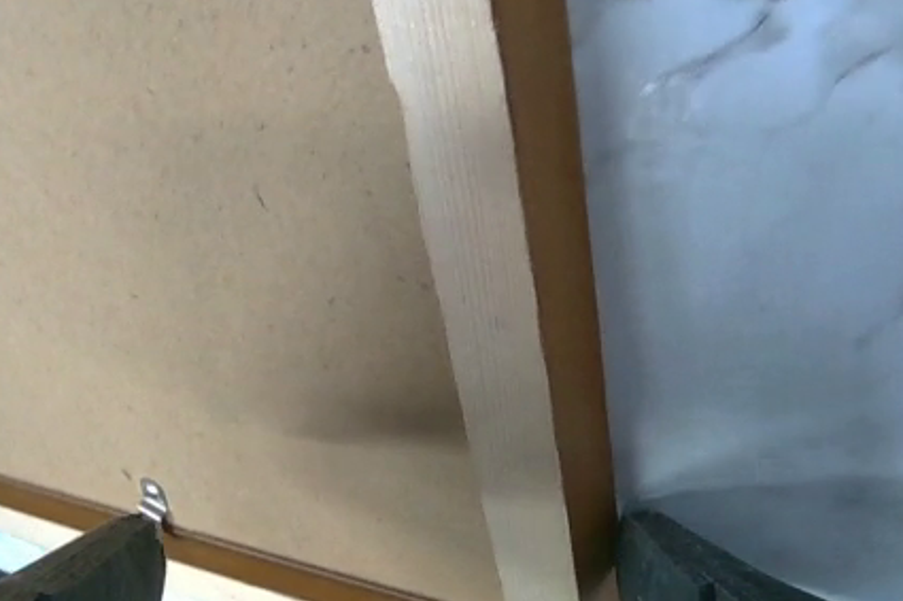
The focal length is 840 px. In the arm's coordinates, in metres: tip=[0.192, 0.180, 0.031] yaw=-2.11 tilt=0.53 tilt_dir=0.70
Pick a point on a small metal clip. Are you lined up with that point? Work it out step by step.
Small metal clip: at (151, 493)
Where the gripper would land: (431, 479)
Offset right in the image: about -0.080 m
Offset up in the image: about -0.038 m
Image right, in the arm's axes = (cos(yaw), sin(yaw)) = (cos(-2.11), sin(-2.11)) = (-0.513, -0.858)
Image up, in the arm's axes = (-sin(yaw), cos(yaw)) = (0.858, -0.513)
Move = offset right * image right + offset up * image up = -0.080 * (-0.513, -0.858) + (-0.038) * (0.858, -0.513) = (0.008, 0.088) m
Target = tip + move = (0.192, 0.180) + (0.008, 0.088) = (0.200, 0.268) m
Distance to move = sqrt(0.008^2 + 0.088^2) = 0.088 m
Lined up (within 0.02 m)? 0.088 >= 0.02, so no
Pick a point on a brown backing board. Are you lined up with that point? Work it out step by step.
Brown backing board: at (81, 238)
Where the gripper would land: (431, 479)
Offset right in the image: about -0.077 m
Offset up in the image: about 0.033 m
Image right, in the arm's axes = (cos(yaw), sin(yaw)) = (cos(-2.11), sin(-2.11)) = (-0.513, -0.858)
Image up, in the arm's axes = (-sin(yaw), cos(yaw)) = (0.858, -0.513)
Move = offset right * image right + offset up * image up = -0.077 * (-0.513, -0.858) + 0.033 * (0.858, -0.513) = (0.068, 0.049) m
Target = tip + move = (0.192, 0.180) + (0.068, 0.049) = (0.260, 0.229) m
Distance to move = sqrt(0.068^2 + 0.049^2) = 0.084 m
Lined up (within 0.02 m)? 0.084 >= 0.02, so no
